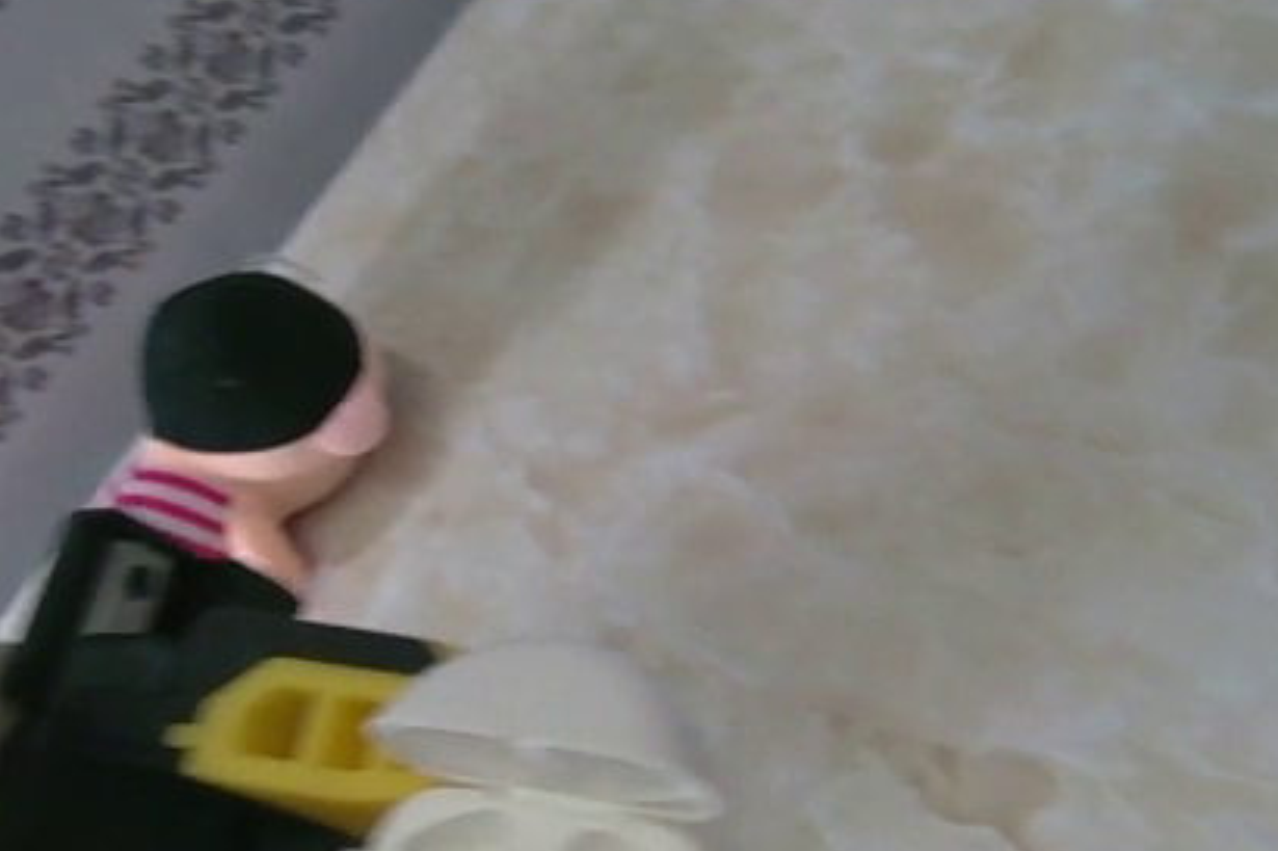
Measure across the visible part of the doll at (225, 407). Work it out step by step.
Physical size ≈ 9.6 cm
Edge pixels: (141, 366), (350, 470)
Size in the image = √((350 − 141)² + (470 − 366)²) = 233 px
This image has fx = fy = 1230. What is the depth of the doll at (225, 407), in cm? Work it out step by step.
Depth = focal length × physical size ÷ size in the image = 1230 × 9.6 ÷ 233 = 50.7 cm
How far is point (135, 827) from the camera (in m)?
0.187
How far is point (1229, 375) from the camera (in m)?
0.380
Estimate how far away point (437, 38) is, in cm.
78.5
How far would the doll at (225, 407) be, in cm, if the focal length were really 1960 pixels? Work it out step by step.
Depth = focal length × physical size ÷ size in the image = 1960 × 9.6 ÷ 233 = 80.8 cm
